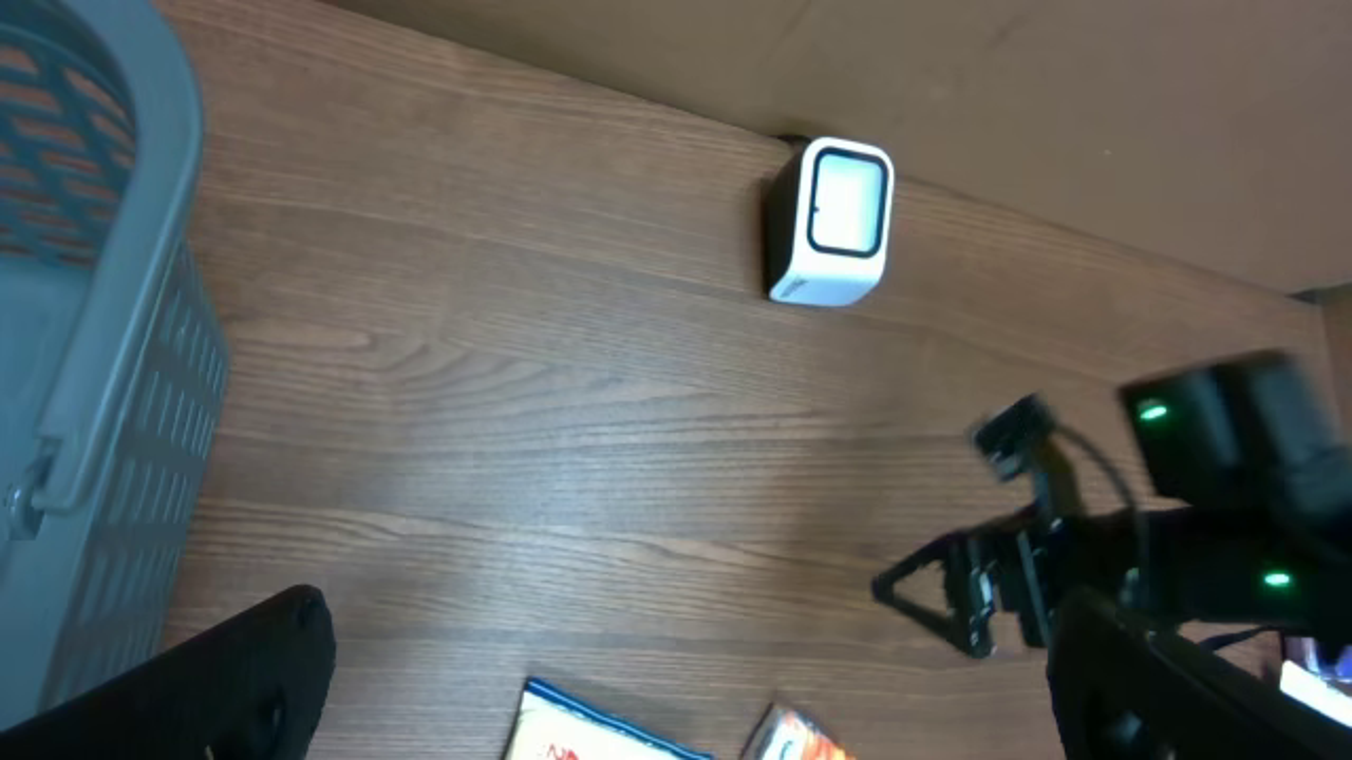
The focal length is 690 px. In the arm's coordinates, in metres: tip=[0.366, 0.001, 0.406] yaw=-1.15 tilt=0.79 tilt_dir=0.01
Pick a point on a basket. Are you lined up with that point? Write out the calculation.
Basket: at (115, 359)
Where the gripper would land if lowered straight down: (450, 567)
Gap right in the picture ≈ -0.120 m
Gap up in the picture ≈ 0.063 m
Picture right, in the arm's axes = (cos(yaw), sin(yaw)) = (cos(-1.15), sin(-1.15)) = (0.408, -0.913)
Picture up, in the arm's axes = (-sin(yaw), cos(yaw)) = (0.913, 0.408)
Move = gap right × picture right + gap up × picture up = -0.120 × (0.408, -0.913) + 0.063 × (0.913, 0.408) = (0.009, 0.135) m
Goal = tip + move = (0.366, 0.001) + (0.009, 0.135) = (0.375, 0.136) m
Distance to move = √(0.009² + 0.135²) = 0.135 m
Lined up (within 0.02 m)? 0.135 ≥ 0.02, so no
